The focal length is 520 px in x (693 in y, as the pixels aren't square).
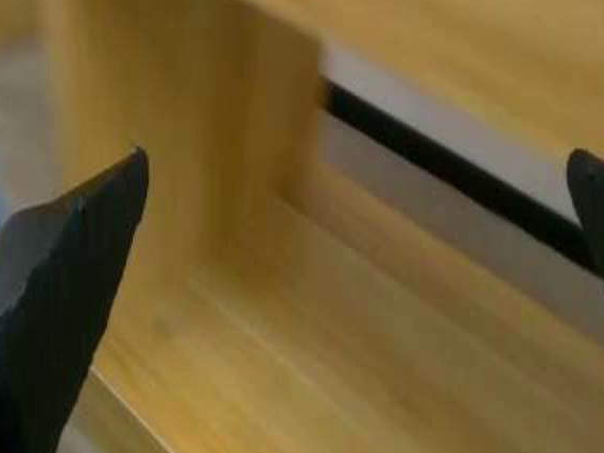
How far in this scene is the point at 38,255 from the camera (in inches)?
3.55

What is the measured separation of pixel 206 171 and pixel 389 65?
300 millimetres

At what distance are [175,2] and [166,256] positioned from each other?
0.183 meters

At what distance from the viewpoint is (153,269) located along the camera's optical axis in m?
0.473

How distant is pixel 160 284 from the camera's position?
1.613ft

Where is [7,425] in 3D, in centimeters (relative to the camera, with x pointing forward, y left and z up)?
(8.1, 4.4, -2.2)

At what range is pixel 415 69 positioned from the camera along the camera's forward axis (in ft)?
0.608

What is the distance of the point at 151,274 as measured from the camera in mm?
475

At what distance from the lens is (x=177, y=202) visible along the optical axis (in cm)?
45.4

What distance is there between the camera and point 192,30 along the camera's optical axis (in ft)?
1.271

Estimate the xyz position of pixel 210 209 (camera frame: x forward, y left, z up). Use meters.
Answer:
(0.498, 0.087, 0.013)

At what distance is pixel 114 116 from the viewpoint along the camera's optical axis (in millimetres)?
359

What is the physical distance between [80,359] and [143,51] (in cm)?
28.8

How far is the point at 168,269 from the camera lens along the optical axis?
489mm

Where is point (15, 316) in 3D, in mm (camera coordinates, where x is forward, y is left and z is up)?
(82, 44, -10)
